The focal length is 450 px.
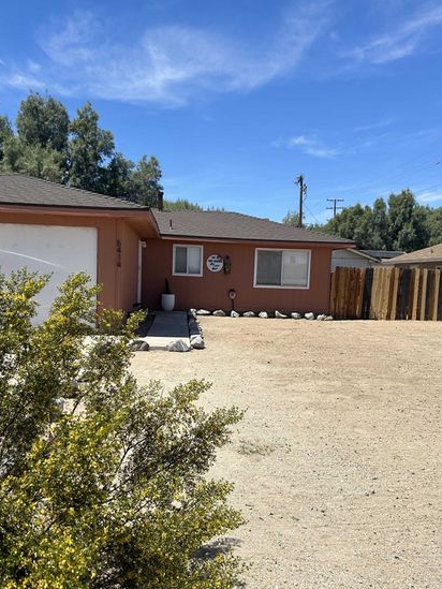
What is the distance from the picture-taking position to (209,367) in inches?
298

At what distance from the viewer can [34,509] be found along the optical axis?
148 centimetres

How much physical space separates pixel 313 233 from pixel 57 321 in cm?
1537

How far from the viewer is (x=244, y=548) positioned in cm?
278

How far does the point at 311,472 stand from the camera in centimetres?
384

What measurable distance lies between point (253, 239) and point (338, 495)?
12.4 metres

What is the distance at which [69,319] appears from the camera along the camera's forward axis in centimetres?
213

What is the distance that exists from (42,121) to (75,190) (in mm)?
30594

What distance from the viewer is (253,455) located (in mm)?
4173

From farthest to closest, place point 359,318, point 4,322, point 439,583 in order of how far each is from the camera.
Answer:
point 359,318, point 439,583, point 4,322

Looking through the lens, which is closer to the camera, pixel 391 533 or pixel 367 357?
pixel 391 533

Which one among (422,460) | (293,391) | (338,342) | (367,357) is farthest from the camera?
(338,342)

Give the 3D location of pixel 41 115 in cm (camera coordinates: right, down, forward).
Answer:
(-1455, -1451, 3754)

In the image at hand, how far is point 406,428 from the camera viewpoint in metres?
4.94

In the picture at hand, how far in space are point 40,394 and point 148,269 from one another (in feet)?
46.3

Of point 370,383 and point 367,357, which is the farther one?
point 367,357

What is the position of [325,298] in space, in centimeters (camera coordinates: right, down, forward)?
(372, 16, 1597)

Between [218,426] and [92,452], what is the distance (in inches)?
31.3

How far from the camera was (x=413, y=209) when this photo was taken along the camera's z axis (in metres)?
54.0

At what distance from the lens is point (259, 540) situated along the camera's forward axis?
2.87 meters

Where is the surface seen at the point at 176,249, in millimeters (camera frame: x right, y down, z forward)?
(-1547, -1568, 15906)

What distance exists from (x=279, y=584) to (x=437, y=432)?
315 centimetres

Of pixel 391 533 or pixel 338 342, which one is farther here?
pixel 338 342
